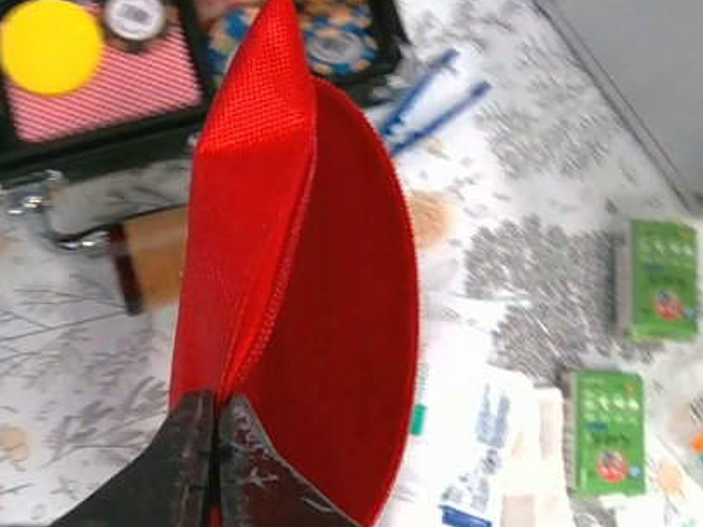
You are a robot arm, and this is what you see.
Operator: does the point at column 370, row 52 sit closer to the lens than the point at column 88, row 147 does
Robot: No
Operator: ok so the point at column 387, row 443 and the point at column 230, row 379, which one is further away from the camera in this shot
Robot: point at column 387, row 443
Operator: Taking depth into account, what's the distance between the point at column 370, row 52 and the point at column 636, row 227 in cm? Digits only.
Robot: 16.3
Operator: Is the point at column 636, row 227 less than 20 cm away from where the picture was taken?
Robot: No
Operator: How far apart are the point at column 674, row 56 and the point at column 230, row 379 in real space, point to point in cm? Digits only.
Robot: 33.0
